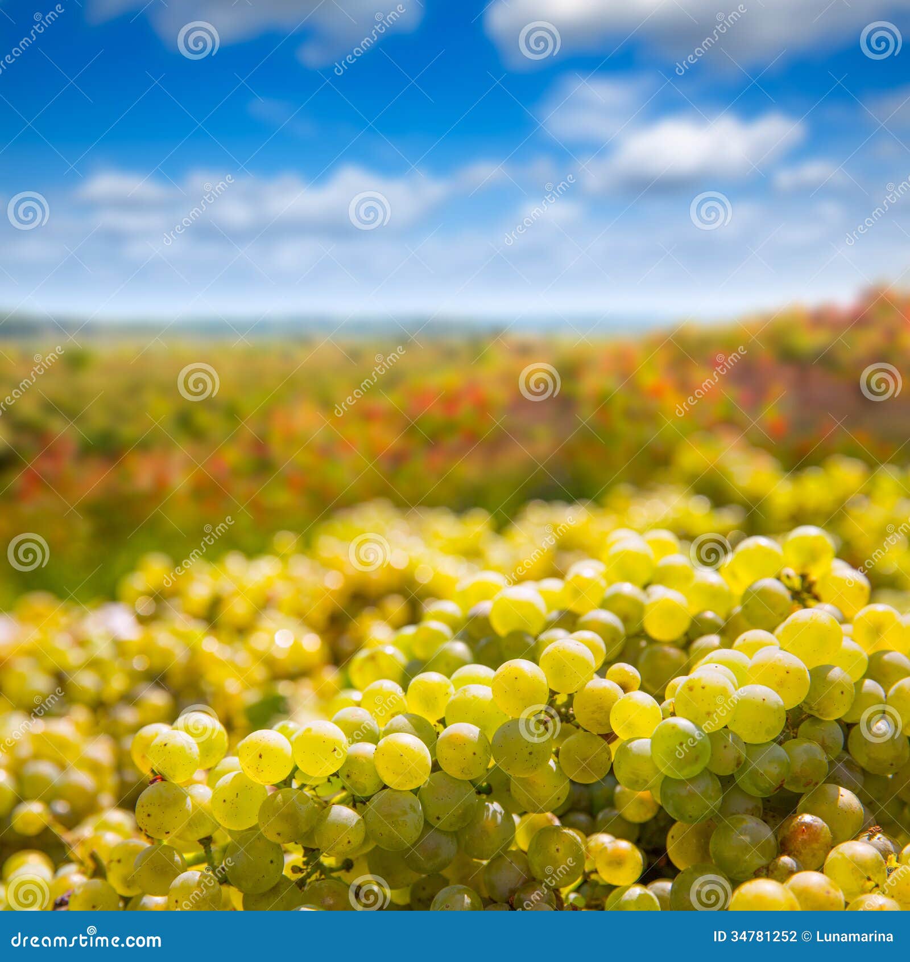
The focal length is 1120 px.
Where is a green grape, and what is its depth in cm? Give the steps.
Pixel: (742, 846)
Endpoints: (711, 858), (773, 834)
Span in the image = √((773 − 711)² + (858 − 834)²) = 66 px
Physical span ≈ 1.4 cm
Distance = focal length × physical span ÷ span in the image = 1120 × 1.4 ÷ 66 = 23.8 cm
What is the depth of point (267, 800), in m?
0.25
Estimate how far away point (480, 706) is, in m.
0.26
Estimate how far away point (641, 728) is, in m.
0.24
